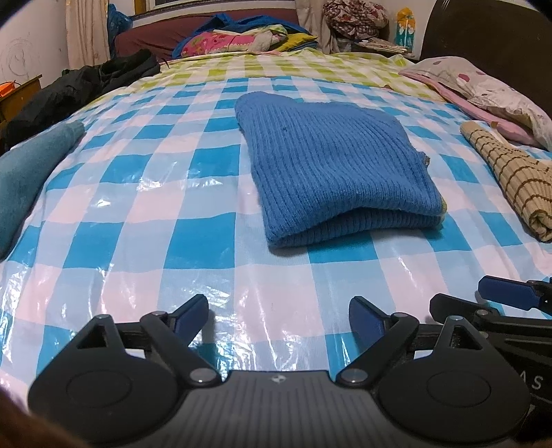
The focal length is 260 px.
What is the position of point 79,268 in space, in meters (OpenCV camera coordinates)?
(-0.168, 0.024, 0.165)

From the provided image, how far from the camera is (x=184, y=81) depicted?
1.794 ft

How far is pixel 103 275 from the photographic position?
167 millimetres

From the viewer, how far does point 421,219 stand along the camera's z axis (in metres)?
0.209

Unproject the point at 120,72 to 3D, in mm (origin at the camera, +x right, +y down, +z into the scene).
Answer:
(-558, -593, 626)

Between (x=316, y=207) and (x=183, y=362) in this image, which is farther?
(x=316, y=207)

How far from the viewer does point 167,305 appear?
0.527ft

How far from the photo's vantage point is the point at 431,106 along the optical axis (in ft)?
1.839

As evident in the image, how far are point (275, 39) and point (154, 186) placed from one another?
1.630 meters

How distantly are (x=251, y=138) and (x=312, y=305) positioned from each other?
16.2 centimetres

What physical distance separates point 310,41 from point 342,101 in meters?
1.406

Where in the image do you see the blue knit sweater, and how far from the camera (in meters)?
[331,179], 0.185 meters

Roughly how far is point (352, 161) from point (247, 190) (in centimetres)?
10.0

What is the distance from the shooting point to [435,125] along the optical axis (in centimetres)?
41.1

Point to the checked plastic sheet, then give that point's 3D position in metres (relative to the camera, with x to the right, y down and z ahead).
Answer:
(193,241), at (-0.068, 0.001, 0.198)

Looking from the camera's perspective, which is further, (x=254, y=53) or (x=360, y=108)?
(x=254, y=53)

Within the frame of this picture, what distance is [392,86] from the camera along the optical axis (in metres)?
0.626

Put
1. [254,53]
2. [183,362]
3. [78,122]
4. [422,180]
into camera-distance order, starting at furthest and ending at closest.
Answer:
[254,53], [78,122], [422,180], [183,362]

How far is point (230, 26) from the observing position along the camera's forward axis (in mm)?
1280
